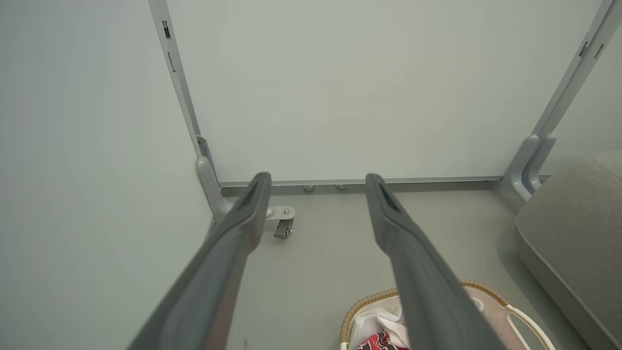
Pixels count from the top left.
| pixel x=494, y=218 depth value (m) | 0.726 |
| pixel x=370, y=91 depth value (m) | 0.573 |
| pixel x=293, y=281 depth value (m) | 0.563 |
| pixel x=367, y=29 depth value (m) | 0.491 |
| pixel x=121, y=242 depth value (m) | 0.287 |
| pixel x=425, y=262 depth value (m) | 0.066 |
